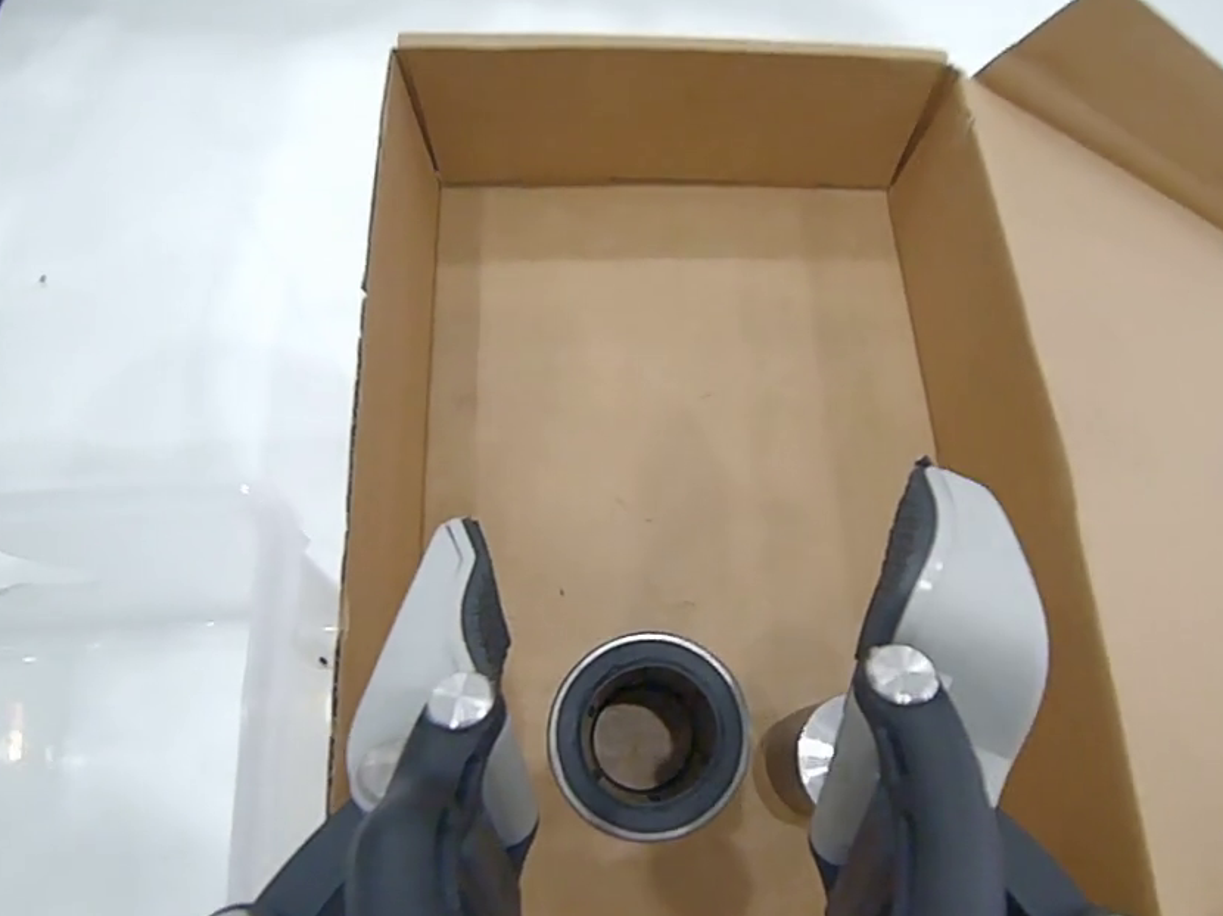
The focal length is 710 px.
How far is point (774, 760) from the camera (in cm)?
24.2
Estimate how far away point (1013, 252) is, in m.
0.244
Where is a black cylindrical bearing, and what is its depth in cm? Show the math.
Location: (663, 675)
Opposite edges: (649, 633), (649, 840)
Size in pixels = 840 - 633 = 207 px
Actual size ≈ 5.1 cm
Depth = focal length · actual size / size in pixels = 710 · 5.1 / 207 = 17.5 cm
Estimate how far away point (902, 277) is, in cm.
31.4
